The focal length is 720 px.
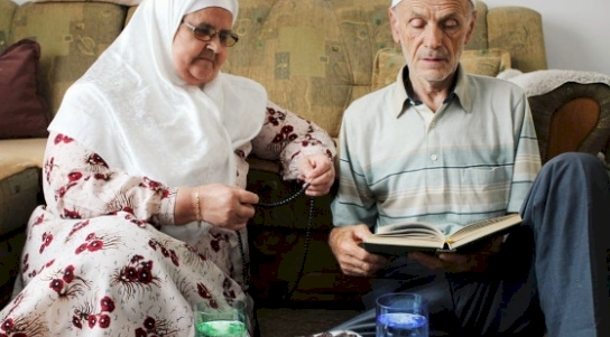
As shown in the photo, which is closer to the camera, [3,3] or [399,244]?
[399,244]

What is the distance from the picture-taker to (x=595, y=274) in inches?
44.3

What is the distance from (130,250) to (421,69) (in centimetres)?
67

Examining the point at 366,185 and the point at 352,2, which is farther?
the point at 352,2

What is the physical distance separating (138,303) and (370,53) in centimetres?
155

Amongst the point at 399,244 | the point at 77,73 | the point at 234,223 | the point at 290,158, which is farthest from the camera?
the point at 77,73

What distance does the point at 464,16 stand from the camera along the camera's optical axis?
1448 millimetres

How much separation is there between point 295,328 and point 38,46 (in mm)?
1430

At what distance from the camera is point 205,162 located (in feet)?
5.18

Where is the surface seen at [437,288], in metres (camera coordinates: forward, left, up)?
(1.36, -0.25, -0.23)

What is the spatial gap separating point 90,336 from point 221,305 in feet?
0.90

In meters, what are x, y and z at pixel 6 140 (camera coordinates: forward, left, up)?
(2.45, 1.04, 0.10)

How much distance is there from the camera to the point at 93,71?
1.63 meters

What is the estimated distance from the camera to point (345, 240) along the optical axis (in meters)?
1.40

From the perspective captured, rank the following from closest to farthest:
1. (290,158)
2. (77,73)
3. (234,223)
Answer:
1. (234,223)
2. (290,158)
3. (77,73)

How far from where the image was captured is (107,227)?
1.36m

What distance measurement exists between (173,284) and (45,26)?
1702 millimetres

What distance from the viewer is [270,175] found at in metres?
1.86

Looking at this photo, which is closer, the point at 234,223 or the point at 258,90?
the point at 234,223

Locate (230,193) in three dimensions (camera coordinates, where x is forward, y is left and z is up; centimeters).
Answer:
(142, 15, -5)

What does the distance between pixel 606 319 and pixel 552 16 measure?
2.03 m

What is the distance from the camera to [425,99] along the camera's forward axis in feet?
4.87

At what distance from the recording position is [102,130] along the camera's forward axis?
153 centimetres
